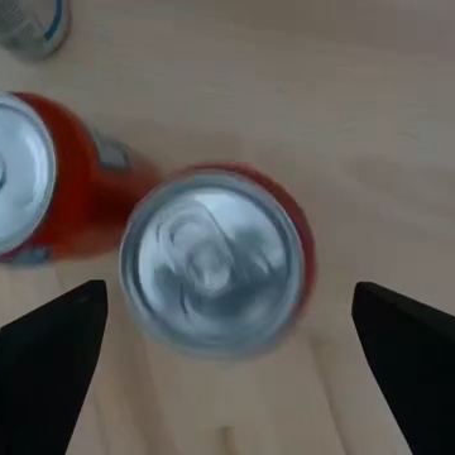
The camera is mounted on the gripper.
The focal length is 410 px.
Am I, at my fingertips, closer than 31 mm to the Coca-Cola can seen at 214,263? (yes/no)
Yes
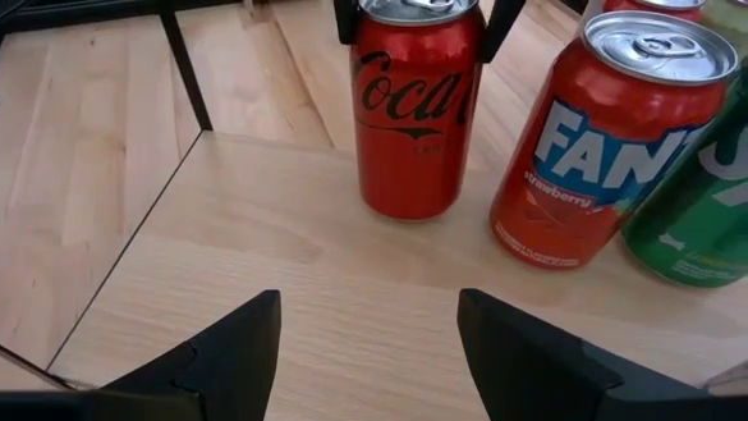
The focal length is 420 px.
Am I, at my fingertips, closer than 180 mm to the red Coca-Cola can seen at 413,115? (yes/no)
Yes
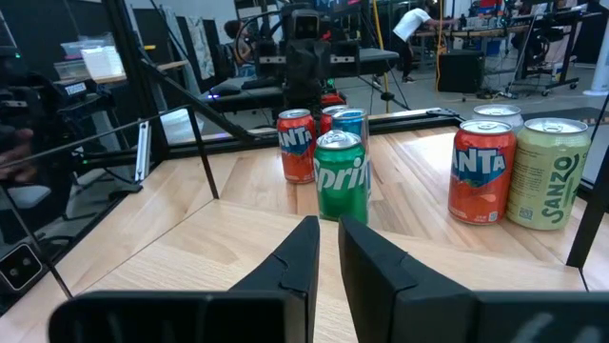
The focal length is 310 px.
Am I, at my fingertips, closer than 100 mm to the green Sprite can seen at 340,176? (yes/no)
No
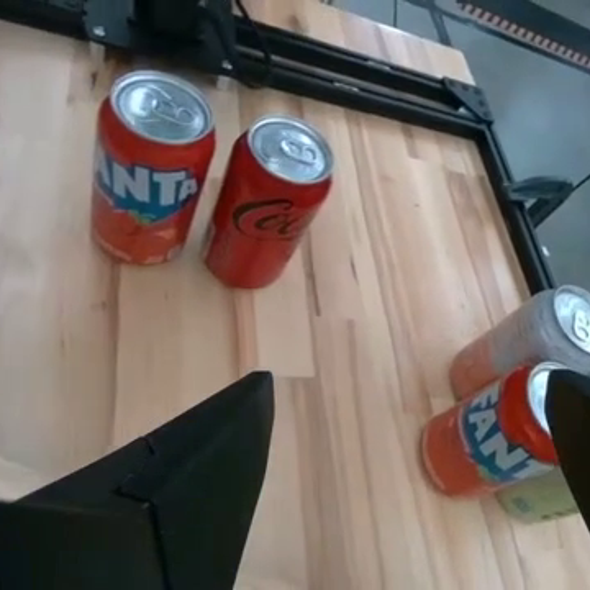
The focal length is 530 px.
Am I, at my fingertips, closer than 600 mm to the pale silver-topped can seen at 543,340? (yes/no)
Yes
